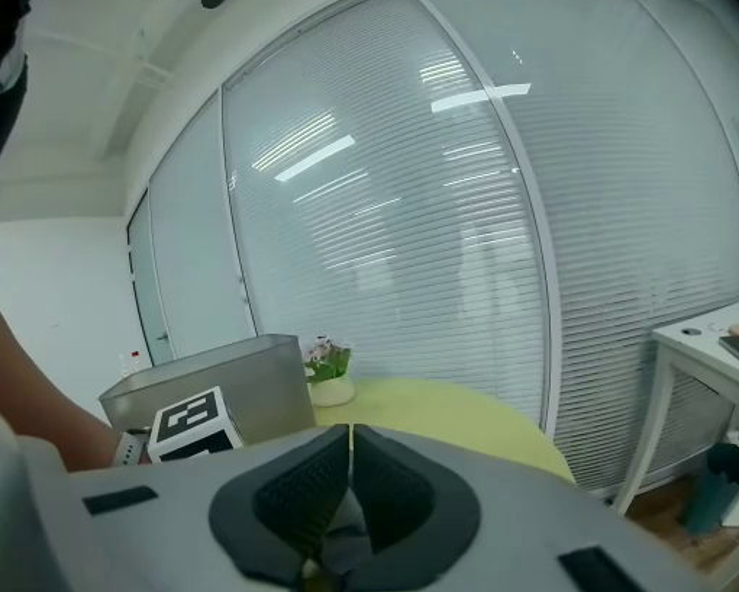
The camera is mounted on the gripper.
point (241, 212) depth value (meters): 0.855
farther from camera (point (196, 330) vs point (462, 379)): point (196, 330)
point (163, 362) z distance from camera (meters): 1.437
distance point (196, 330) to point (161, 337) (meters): 0.695
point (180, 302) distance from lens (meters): 1.129
